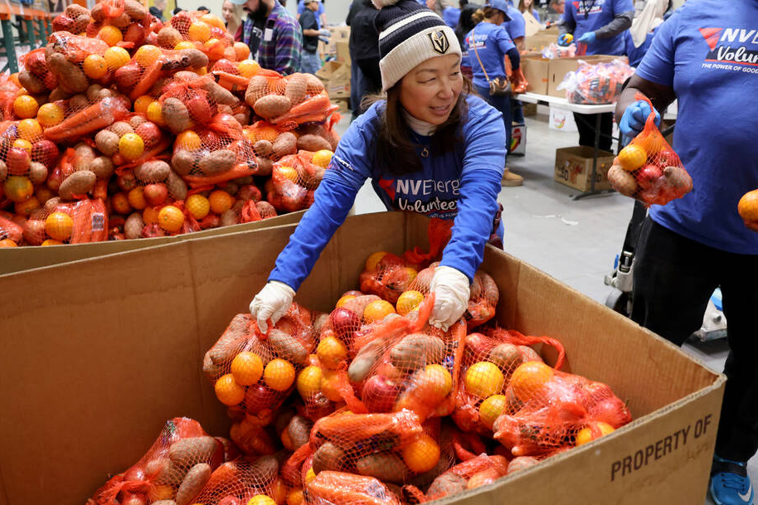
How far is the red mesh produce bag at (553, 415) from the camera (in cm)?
119.5
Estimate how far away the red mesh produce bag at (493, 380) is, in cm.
138.7
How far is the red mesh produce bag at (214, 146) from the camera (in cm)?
231.2
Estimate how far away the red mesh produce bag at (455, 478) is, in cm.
121.4
